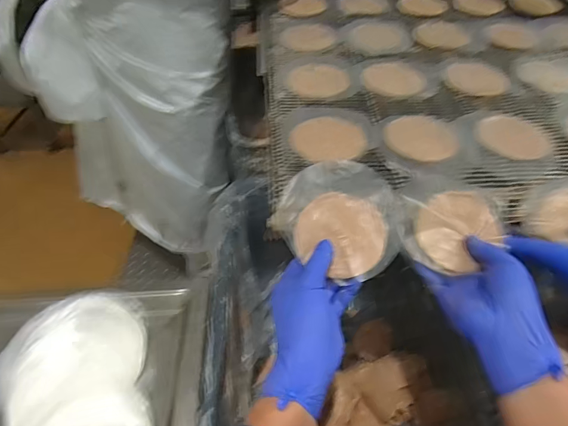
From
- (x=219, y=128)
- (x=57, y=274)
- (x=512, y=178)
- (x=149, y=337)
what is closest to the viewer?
(x=512, y=178)

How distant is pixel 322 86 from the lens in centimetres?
53.6

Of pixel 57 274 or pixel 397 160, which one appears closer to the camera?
pixel 397 160

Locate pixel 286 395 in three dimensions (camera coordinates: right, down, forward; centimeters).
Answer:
(0.2, 13.6, 28.5)

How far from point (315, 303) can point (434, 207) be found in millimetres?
163

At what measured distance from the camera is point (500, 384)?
290 millimetres

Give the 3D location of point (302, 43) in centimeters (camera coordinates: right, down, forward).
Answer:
(3.1, -27.7, 62.7)

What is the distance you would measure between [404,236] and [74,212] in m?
2.19

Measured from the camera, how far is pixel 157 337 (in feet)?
1.66

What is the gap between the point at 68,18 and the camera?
690mm

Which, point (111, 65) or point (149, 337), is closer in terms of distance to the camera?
point (149, 337)

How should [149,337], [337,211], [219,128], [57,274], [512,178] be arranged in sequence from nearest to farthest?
1. [337,211]
2. [512,178]
3. [149,337]
4. [219,128]
5. [57,274]

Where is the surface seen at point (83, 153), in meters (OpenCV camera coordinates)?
(-0.496, -0.148, 0.980)

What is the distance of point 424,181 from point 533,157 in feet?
0.50

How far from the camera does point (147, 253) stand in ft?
4.42

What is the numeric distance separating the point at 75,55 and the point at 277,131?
0.49 meters

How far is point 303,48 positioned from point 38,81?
509mm

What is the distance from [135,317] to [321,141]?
33.3 centimetres

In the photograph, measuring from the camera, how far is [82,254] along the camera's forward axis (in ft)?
6.51

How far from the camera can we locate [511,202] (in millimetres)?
410

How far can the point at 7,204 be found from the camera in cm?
208.9

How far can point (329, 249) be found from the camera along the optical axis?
0.37 m

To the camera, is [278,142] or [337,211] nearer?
[337,211]
